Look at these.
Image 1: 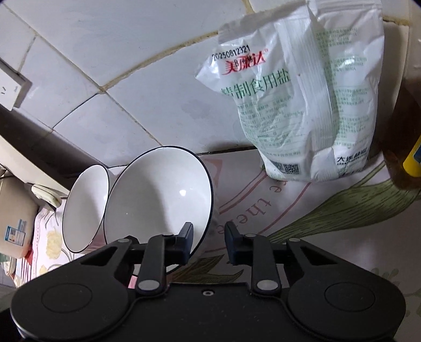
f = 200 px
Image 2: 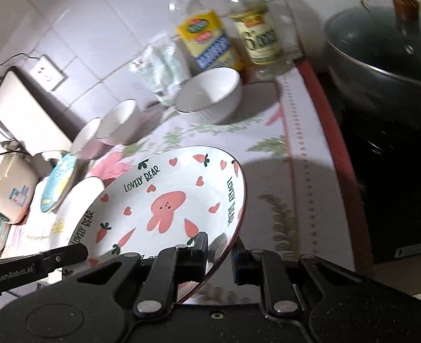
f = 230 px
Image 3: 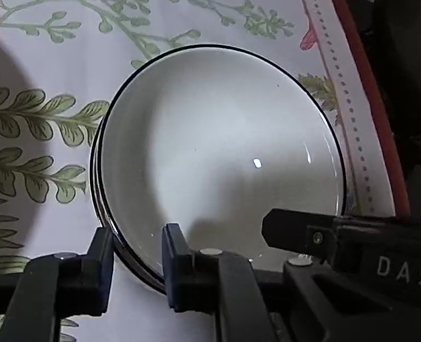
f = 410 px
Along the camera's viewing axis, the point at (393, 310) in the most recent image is 7.6 cm out.
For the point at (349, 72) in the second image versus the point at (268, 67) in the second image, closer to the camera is the point at (349, 72) in the second image.
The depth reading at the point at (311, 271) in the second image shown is 7.3 cm.
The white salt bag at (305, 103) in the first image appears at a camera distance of 10.4 cm.
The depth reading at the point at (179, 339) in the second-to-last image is 4.4 cm.
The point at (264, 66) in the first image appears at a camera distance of 9.5 cm.
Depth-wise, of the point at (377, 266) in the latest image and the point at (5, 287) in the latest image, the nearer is the point at (5, 287) in the latest image.
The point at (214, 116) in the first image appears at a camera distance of 18.6 cm.
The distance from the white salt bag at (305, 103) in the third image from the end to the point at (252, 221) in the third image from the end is 11.5 cm.
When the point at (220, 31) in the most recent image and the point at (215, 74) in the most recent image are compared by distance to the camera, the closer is the point at (215, 74) in the most recent image.
